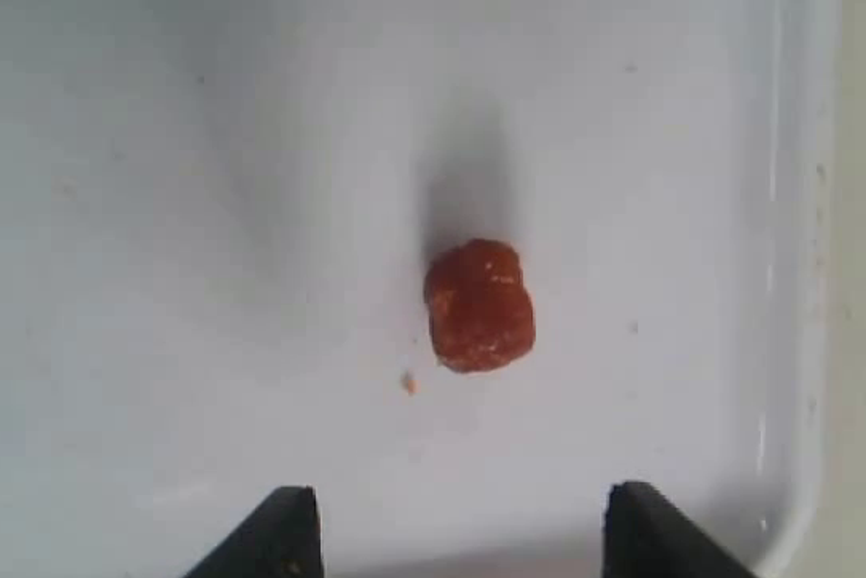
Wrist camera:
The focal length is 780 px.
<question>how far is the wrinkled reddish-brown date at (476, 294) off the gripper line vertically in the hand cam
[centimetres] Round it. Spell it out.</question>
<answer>Up three centimetres</answer>
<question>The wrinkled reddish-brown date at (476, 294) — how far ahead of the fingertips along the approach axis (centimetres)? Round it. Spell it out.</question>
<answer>Three centimetres</answer>
